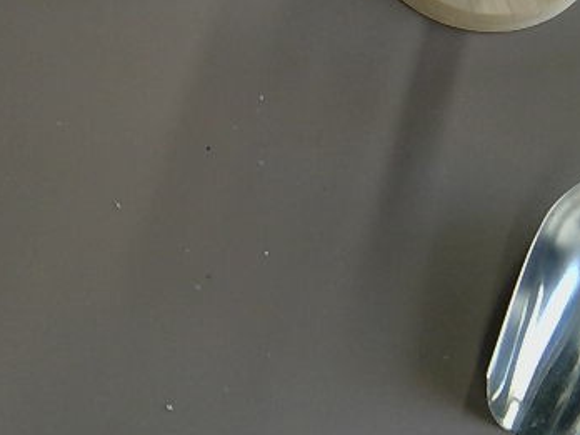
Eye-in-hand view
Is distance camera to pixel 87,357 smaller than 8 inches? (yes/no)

no

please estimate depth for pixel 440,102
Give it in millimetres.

about 454 millimetres

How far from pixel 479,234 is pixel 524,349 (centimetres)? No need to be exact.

about 7 centimetres

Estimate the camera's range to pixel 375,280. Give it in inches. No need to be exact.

about 17 inches

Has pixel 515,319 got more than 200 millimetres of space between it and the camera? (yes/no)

yes

